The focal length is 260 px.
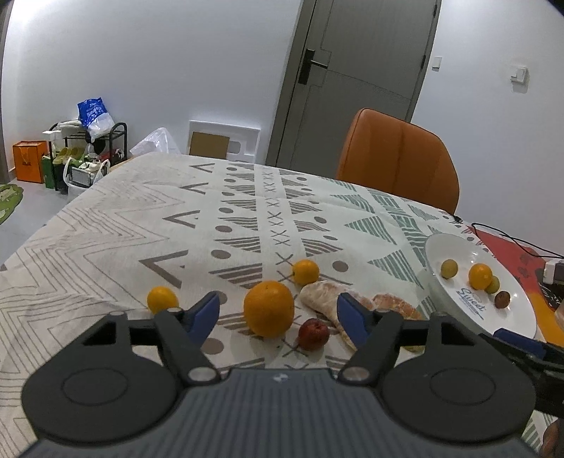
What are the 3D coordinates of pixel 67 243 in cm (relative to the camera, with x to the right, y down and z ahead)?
(-22.1, 0.9, 20.6)

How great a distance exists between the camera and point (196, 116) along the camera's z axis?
58.50 inches

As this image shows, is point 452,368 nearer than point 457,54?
Yes

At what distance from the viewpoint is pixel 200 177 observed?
392 mm

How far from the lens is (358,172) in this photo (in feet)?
2.204

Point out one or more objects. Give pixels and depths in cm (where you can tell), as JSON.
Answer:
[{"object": "small red fruit", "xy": [314, 333], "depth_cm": 18.5}, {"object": "black cable", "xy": [508, 237]}, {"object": "white plug", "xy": [551, 271]}, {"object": "orange chair", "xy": [398, 158], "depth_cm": 75.1}]

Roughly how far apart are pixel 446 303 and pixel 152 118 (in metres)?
1.804

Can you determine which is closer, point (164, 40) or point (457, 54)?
point (457, 54)

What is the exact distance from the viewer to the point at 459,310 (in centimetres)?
20.6

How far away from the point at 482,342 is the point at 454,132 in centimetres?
147.6

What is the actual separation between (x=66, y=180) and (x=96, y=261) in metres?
1.577

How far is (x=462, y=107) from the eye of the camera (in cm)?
101.9

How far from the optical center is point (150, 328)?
0.084m

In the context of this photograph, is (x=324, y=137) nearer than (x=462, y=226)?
No

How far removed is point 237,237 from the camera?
0.915 ft

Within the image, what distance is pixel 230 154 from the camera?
5.268 ft

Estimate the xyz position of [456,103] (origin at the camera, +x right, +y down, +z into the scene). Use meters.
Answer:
(0.967, -0.722, 1.061)

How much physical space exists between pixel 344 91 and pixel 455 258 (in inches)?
57.32
